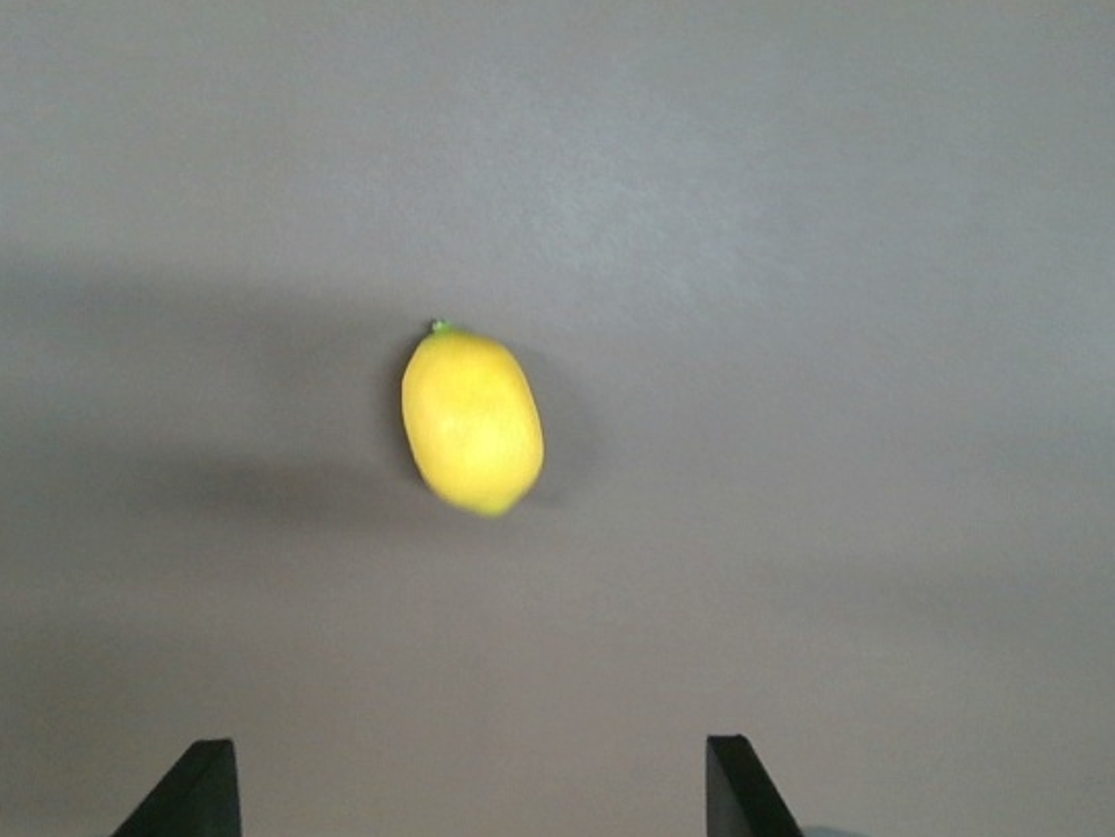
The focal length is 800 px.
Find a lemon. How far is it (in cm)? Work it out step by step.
Location: (468, 403)
Endpoints: (447, 321), (495, 513)
Size in pixels = √((495 - 447)² + (513 - 321)²) = 198 px
Actual size ≈ 8.9 cm
Depth = focal length × actual size / size in pixels = 800 × 8.9 / 198 = 36.0 cm
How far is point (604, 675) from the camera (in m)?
0.43
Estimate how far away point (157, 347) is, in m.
0.36
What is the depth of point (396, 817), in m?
0.44
